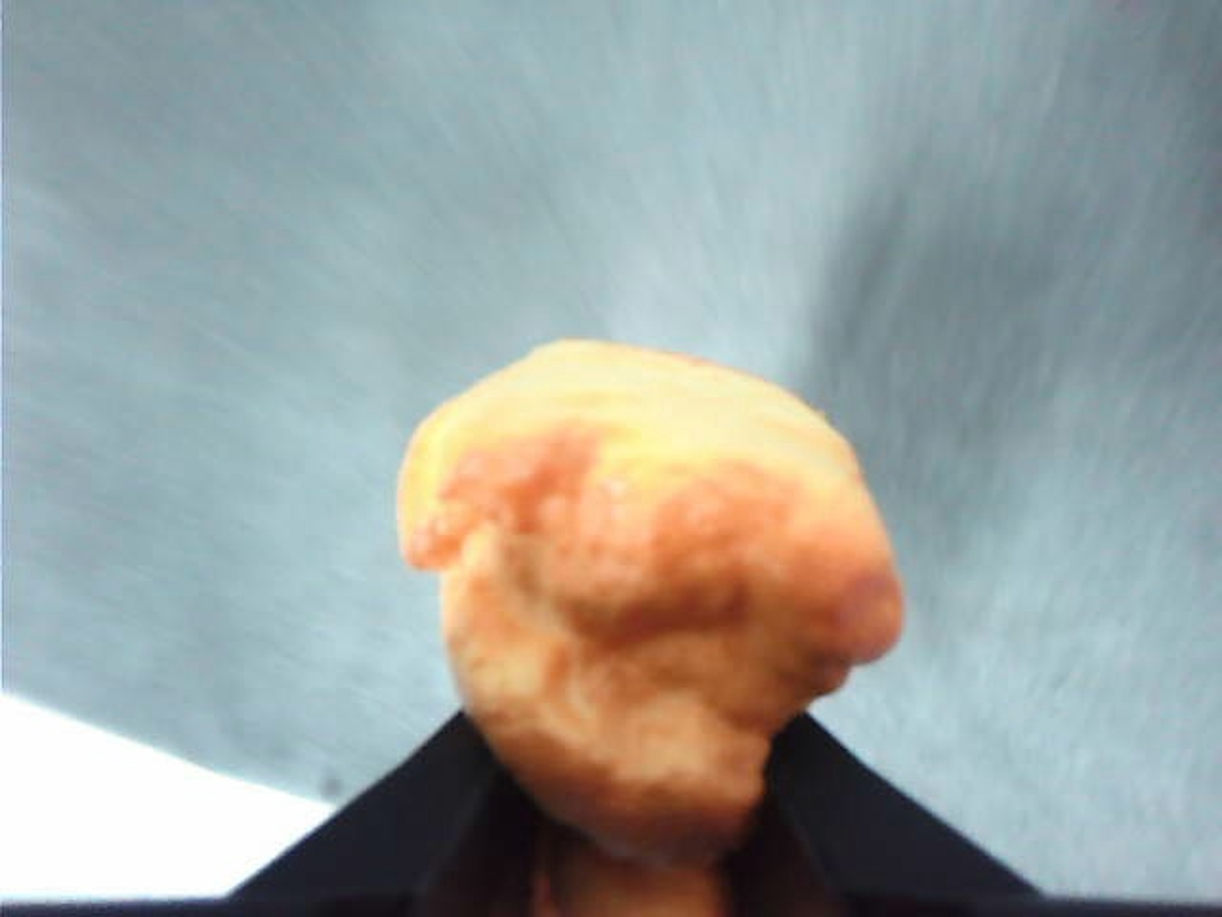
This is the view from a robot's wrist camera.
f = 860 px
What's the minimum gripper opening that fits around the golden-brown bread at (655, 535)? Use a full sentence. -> The golden-brown bread at (655, 535) is roughly 4.5 centimeters across.
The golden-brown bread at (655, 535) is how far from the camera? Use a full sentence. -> The camera is separated from the golden-brown bread at (655, 535) by 7.3 centimeters.
